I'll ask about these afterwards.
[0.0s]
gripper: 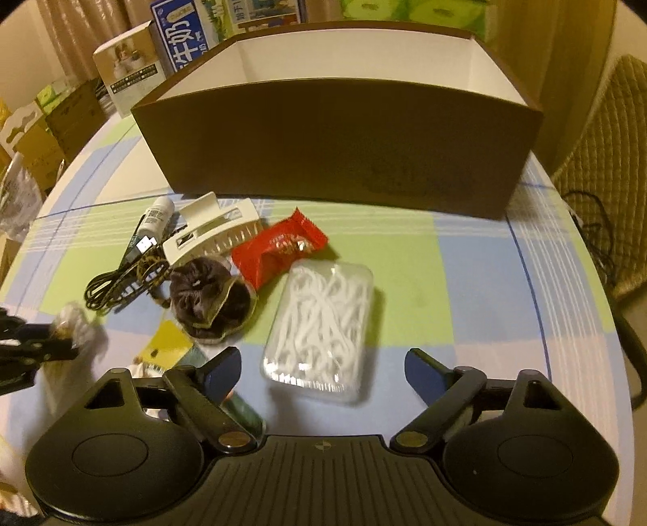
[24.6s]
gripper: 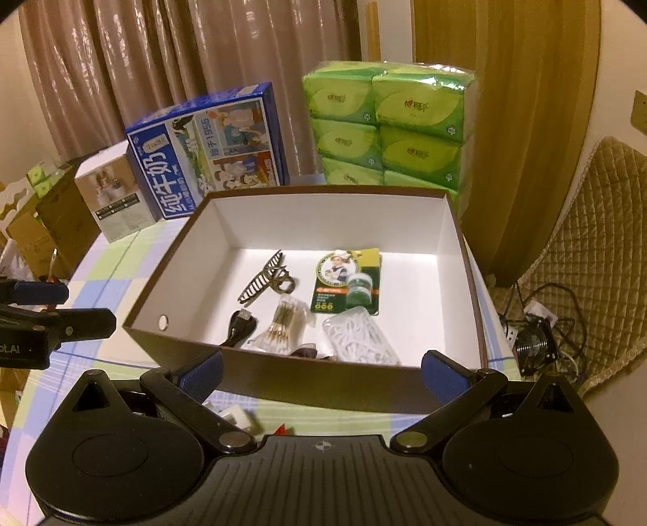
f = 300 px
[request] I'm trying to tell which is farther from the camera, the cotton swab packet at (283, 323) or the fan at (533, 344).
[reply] the fan
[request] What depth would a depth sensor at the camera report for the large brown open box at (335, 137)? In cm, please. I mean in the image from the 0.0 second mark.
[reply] 21.0 centimetres
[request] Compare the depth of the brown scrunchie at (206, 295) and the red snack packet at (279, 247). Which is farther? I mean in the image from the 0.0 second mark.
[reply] the red snack packet
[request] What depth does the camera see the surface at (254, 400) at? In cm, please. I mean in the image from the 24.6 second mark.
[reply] 32.6 centimetres
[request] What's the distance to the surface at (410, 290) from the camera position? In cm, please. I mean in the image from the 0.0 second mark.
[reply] 21.6 centimetres
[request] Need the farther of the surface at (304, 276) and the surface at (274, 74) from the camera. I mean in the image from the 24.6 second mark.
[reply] the surface at (274, 74)
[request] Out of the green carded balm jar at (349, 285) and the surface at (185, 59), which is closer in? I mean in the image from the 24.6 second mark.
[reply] the green carded balm jar at (349, 285)
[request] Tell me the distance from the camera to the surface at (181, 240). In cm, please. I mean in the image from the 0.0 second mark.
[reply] 24.0 centimetres
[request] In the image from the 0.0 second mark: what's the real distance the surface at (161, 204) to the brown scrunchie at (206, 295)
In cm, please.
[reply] 14.9 centimetres
